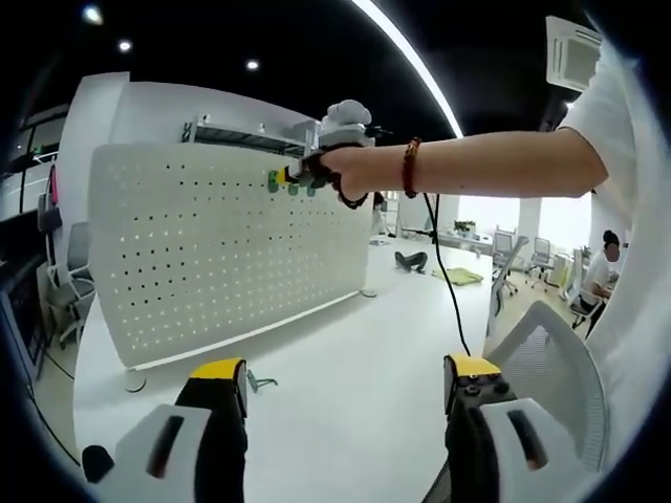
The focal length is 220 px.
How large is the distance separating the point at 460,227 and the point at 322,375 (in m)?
4.051

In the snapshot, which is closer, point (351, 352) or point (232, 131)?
point (351, 352)

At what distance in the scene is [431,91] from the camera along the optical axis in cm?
193.4

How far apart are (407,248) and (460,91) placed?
8.939 ft

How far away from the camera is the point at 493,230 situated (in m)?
4.443

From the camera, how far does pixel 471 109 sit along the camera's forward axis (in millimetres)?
2606

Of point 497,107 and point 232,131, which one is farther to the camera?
point 497,107

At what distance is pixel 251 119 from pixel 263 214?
2.960 meters

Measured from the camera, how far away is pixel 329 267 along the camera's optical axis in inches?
23.17

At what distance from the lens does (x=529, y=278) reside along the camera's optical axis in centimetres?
364.4

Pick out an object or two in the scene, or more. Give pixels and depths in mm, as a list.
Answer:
- whole white pegboard mounting plate [220,246]: 344 mm
- small green hook [259,383]: 298 mm
- white bench [346,388]: 313 mm

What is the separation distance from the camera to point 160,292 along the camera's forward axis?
266 mm

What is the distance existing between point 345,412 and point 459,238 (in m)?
3.416

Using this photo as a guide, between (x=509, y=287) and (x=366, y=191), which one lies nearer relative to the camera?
(x=366, y=191)

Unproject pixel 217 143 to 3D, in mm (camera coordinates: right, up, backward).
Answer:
(-1519, 1398, -2164)

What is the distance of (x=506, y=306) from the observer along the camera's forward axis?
2.337 metres

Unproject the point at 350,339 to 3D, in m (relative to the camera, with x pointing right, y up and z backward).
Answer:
(0.022, -0.180, -0.461)

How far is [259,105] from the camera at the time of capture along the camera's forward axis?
2492 millimetres
